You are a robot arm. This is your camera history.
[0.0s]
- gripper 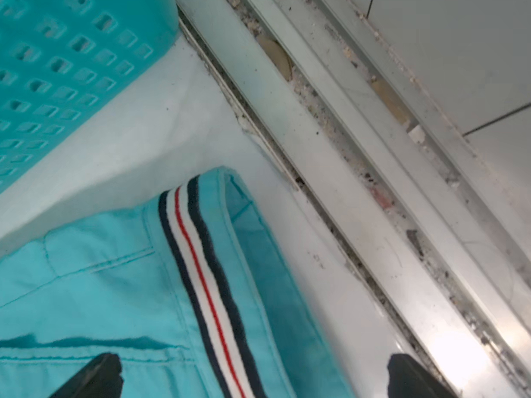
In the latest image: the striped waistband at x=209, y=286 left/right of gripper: left
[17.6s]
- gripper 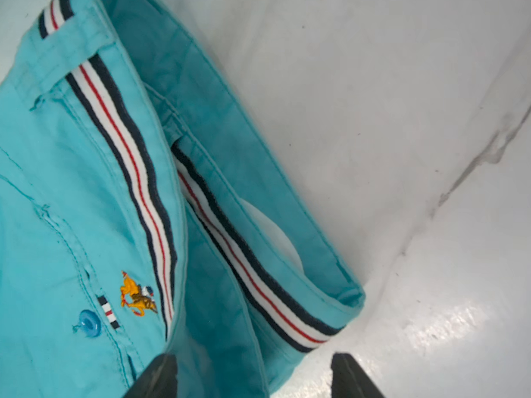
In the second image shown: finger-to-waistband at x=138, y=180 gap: 80 mm
